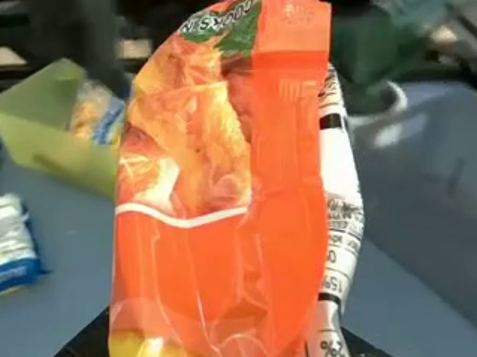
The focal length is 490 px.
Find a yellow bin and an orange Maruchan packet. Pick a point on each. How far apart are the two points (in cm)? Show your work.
Yellow bin: pixel (24, 132), depth: about 47.5 cm
Orange Maruchan packet: pixel (220, 196), depth: about 7.5 cm
Gap in the image plane: about 17.6 cm
Depth gap = 47.5 - 7.5 = 40.0 cm
Total distance = sqrt(gap in the image plane^2 + depth gap^2) = sqrt(17.6^2 + 40.0^2) = 43.7 cm
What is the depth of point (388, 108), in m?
0.432
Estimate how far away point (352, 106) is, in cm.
42.7
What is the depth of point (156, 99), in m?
0.085
